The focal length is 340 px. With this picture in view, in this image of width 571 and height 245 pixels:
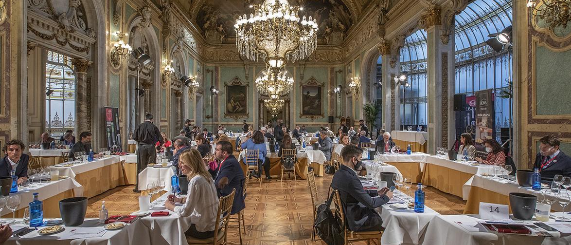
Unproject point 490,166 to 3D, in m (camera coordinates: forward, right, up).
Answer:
(5.83, 3.51, -0.76)

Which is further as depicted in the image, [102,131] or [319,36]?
[319,36]

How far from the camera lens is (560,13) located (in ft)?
18.9

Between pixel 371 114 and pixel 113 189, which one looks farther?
pixel 371 114

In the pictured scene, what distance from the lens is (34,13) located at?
766 centimetres

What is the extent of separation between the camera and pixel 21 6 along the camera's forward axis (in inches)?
259

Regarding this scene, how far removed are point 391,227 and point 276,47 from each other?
6.96 meters

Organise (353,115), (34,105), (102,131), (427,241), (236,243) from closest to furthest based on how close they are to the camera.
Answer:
(427,241), (236,243), (102,131), (34,105), (353,115)

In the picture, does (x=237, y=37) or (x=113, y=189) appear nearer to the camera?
(x=113, y=189)

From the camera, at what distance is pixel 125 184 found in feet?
28.1

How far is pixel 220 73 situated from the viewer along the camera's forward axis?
23.3 meters

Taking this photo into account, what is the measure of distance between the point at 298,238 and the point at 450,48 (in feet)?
27.4

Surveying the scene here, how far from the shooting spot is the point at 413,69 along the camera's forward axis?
2231 centimetres

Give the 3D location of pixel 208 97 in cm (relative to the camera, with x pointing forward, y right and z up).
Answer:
(2282, -518, 167)

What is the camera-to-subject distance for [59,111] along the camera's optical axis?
16.4 m

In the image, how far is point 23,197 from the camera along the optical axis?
13.4 ft

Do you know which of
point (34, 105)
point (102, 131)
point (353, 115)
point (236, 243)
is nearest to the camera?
point (236, 243)

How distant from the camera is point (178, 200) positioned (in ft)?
11.2

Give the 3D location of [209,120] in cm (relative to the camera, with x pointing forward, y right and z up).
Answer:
(2279, -508, 16)

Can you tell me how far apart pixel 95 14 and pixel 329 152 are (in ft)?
25.6

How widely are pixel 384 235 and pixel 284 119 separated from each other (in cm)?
2103

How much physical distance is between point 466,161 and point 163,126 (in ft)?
38.3

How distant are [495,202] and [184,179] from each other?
444 cm
